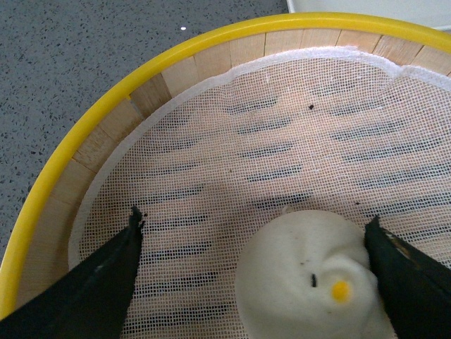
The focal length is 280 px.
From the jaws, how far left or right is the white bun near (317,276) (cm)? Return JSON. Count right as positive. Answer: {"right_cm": 1.8}
